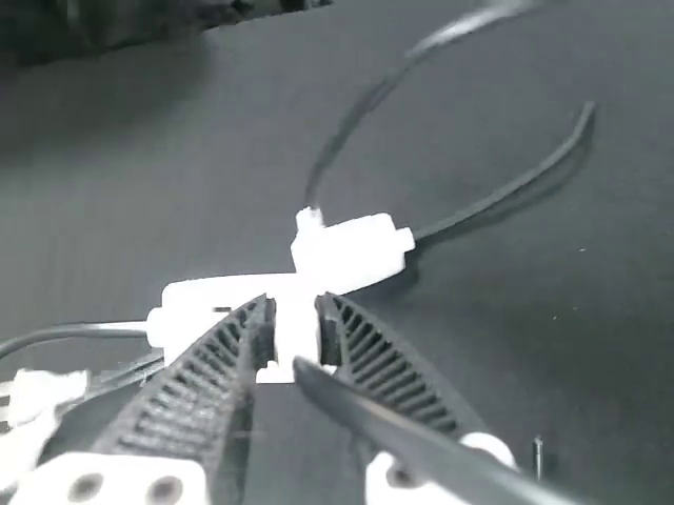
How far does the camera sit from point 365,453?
0.274 ft

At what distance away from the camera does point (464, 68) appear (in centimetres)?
28.3

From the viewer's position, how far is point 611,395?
193 mm

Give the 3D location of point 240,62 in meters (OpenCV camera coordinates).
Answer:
(-0.063, -0.128, 0.334)

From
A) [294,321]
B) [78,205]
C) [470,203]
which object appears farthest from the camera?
[78,205]

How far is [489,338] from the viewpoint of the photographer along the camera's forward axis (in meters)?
0.214

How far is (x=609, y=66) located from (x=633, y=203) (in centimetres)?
8.5

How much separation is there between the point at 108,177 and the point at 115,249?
0.058 m

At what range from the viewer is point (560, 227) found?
0.228m

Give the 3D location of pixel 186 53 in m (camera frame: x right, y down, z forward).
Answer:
(-0.106, -0.142, 0.353)

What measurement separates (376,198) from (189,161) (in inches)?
5.03

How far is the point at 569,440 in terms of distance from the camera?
0.190 metres

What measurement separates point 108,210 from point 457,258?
8.55 inches

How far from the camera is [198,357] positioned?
105 millimetres

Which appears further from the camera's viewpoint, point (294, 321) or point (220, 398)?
point (294, 321)

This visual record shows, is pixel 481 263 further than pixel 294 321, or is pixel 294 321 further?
pixel 481 263

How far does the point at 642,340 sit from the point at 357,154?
0.166 m

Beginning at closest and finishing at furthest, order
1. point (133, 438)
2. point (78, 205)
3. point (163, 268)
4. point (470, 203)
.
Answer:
point (133, 438)
point (470, 203)
point (163, 268)
point (78, 205)

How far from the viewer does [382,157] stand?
27.1 cm

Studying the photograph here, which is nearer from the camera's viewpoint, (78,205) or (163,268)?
(163,268)

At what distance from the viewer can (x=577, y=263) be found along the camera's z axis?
0.219 metres

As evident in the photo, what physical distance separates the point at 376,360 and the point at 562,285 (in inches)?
5.77

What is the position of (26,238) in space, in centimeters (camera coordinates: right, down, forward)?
(-19.8, -0.5, 31.2)
